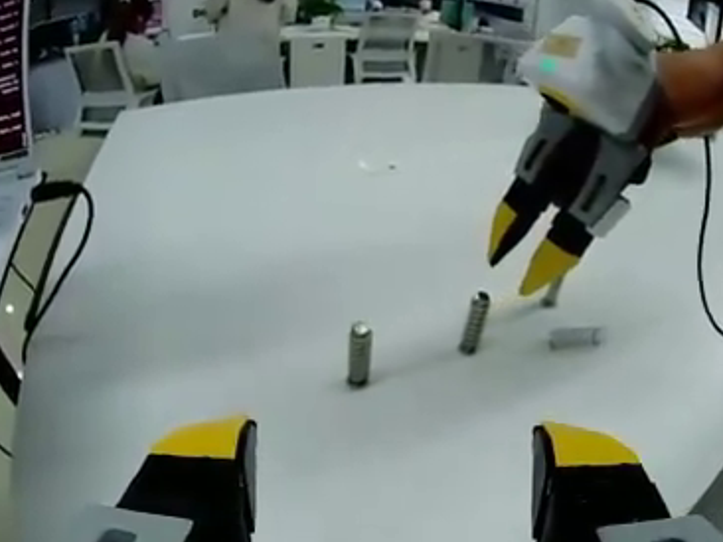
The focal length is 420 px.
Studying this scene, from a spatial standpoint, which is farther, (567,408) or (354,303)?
(354,303)

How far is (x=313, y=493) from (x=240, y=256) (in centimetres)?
27.3

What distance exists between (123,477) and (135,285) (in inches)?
8.46

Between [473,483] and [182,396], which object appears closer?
[473,483]

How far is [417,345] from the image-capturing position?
13.56 inches

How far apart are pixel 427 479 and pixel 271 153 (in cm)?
57.8

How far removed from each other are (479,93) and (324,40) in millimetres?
2001

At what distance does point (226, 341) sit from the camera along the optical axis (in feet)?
1.112

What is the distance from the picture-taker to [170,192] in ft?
1.819

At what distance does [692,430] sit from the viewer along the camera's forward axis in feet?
0.818

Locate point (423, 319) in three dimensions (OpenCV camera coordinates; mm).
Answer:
(55, 44, 369)

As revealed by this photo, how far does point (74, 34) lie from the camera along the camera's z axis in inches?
149.47

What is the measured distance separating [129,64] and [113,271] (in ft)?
6.552

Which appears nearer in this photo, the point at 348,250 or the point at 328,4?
the point at 348,250

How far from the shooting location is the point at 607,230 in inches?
9.29

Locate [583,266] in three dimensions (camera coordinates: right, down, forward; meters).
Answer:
(0.260, -0.002, 0.441)

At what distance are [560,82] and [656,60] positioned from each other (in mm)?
88

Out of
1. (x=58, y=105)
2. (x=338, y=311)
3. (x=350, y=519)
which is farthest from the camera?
(x=58, y=105)

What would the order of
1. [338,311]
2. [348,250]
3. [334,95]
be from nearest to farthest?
1. [338,311]
2. [348,250]
3. [334,95]

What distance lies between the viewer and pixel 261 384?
30.6cm

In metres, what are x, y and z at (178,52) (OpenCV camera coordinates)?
(-0.562, -0.630, 1.037)

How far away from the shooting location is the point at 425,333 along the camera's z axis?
35.6 cm

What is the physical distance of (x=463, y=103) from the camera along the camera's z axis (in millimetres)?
1033
